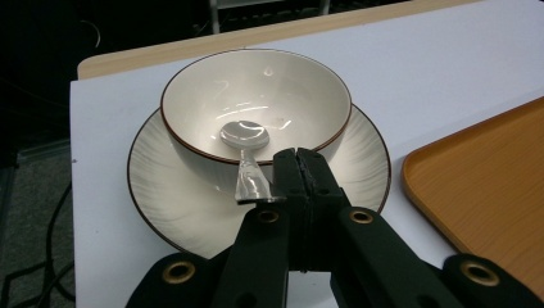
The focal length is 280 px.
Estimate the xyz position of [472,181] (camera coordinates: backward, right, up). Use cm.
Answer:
(-22.3, 16.2, -2.2)

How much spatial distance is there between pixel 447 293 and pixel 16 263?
3.722ft

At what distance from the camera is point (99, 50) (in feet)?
4.199

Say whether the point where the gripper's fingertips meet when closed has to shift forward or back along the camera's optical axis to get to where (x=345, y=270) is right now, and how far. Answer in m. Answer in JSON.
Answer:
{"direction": "back", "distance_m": 0.043}

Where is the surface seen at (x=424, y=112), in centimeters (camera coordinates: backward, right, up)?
(-29.0, 15.9, 4.4)

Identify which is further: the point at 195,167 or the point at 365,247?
the point at 195,167

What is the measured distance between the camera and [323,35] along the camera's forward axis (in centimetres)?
40.0

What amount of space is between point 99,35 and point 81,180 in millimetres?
1364

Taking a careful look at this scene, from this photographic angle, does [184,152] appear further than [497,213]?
No

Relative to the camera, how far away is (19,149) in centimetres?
107.9

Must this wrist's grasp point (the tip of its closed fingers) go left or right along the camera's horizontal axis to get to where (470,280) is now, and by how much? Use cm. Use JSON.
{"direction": "right", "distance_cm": 3.0}

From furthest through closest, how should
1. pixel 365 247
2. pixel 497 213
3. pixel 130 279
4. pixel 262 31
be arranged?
pixel 262 31, pixel 497 213, pixel 130 279, pixel 365 247

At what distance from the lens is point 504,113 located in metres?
0.272

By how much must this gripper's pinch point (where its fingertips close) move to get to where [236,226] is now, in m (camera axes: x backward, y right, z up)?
(-0.069, -0.033, -0.040)

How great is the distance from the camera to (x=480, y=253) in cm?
18.1

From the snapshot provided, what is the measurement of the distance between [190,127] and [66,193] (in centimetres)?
102.9

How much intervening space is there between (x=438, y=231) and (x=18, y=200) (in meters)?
1.246

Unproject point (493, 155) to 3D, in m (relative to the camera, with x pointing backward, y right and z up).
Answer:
(-0.244, 0.196, -0.001)

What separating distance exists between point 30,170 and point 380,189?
4.264 ft

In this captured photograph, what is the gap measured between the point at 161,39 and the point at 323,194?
1500 millimetres

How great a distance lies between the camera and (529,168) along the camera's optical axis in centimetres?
23.6

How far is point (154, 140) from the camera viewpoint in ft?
0.685

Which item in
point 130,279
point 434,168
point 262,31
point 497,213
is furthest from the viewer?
point 262,31

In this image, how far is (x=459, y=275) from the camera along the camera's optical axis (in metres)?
0.056

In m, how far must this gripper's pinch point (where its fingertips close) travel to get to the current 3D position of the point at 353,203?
0.090

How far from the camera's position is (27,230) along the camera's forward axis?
0.880 metres

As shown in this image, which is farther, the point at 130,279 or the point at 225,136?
the point at 225,136
